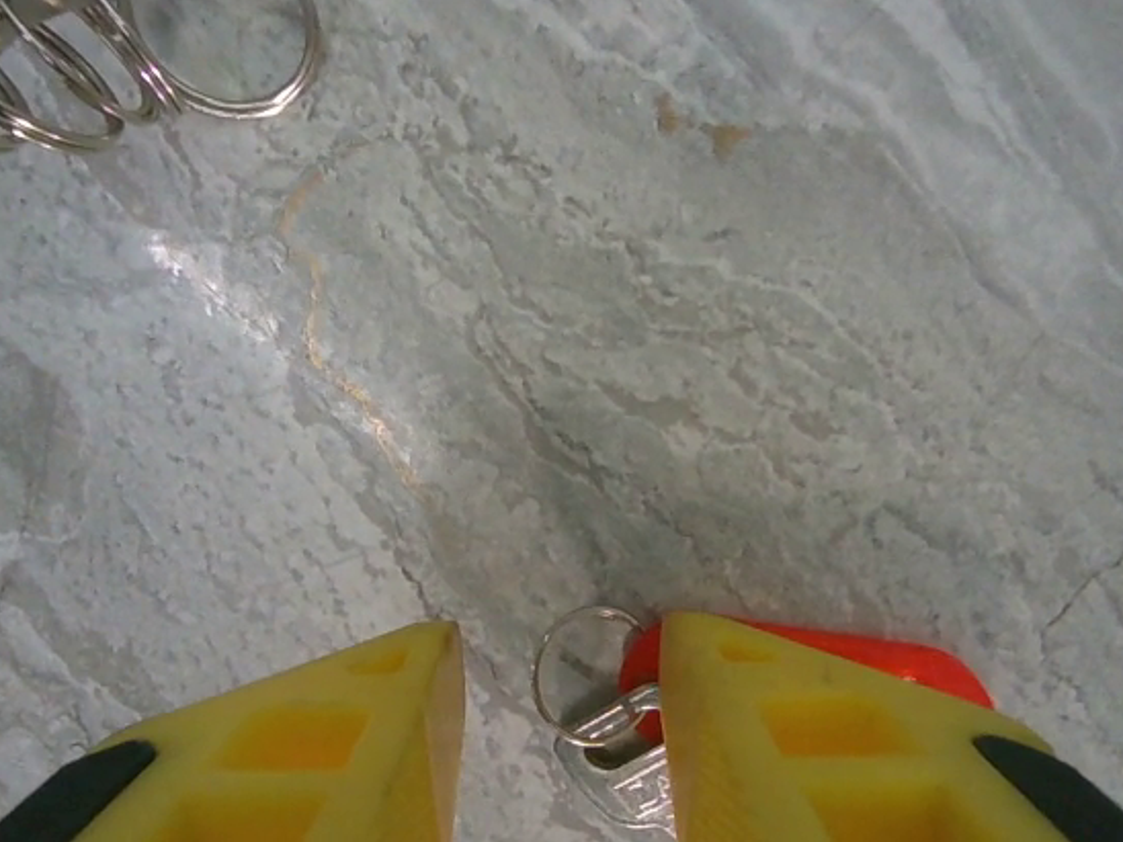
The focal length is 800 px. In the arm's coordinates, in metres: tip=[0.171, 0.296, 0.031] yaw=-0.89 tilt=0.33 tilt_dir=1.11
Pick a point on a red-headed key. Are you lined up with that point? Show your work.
Red-headed key: at (617, 779)
Going straight down, the gripper lands at: (579, 592)
Error right in the picture ≈ 0.005 m
Error up in the picture ≈ -0.029 m
Picture right, in the arm's axes = (cos(yaw), sin(yaw)) = (cos(-0.89), sin(-0.89)) = (0.629, -0.777)
Picture up, in the arm's axes = (-sin(yaw), cos(yaw)) = (0.777, 0.629)
Move = error right · picture right + error up · picture up = 0.005 · (0.629, -0.777) + (-0.029) · (0.777, 0.629) = (-0.019, -0.022) m
Goal = tip + move = (0.171, 0.296) + (-0.019, -0.022) = (0.152, 0.274) m
Distance to move = √((-0.019)² + (-0.022)²) = 0.029 m
Lined up (within 0.02 m)? 0.029 ≥ 0.02, so no
